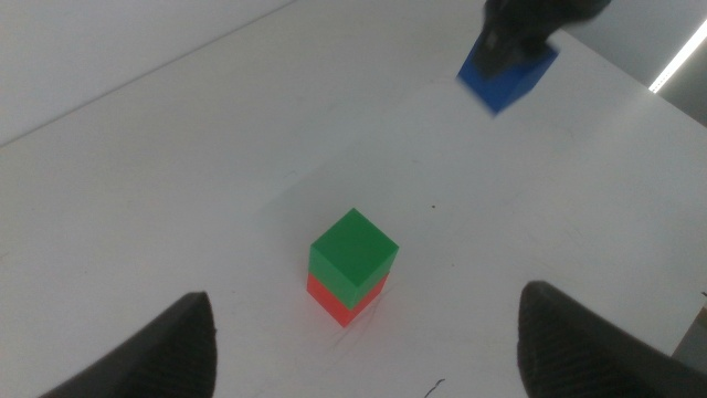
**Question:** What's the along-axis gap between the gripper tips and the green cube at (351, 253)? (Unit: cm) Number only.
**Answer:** 23.4

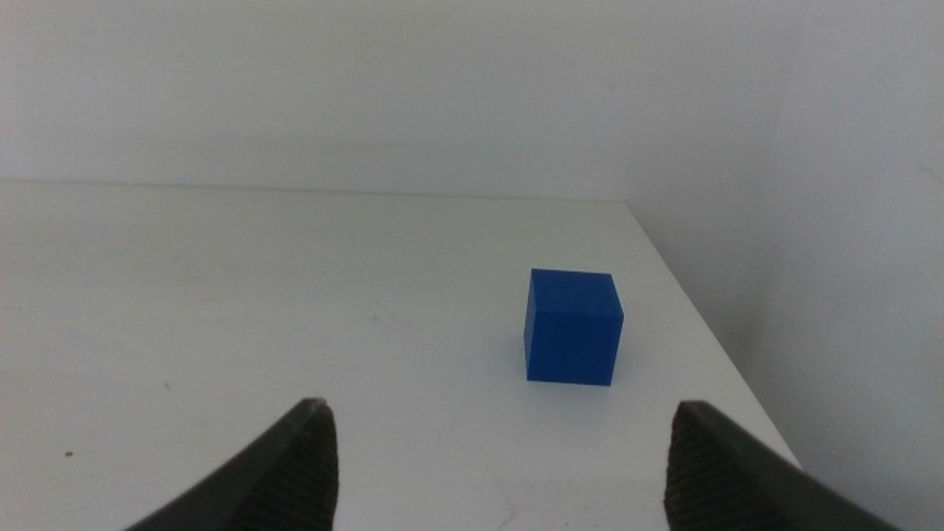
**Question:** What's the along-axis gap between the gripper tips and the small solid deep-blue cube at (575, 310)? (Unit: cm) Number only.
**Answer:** 23.9

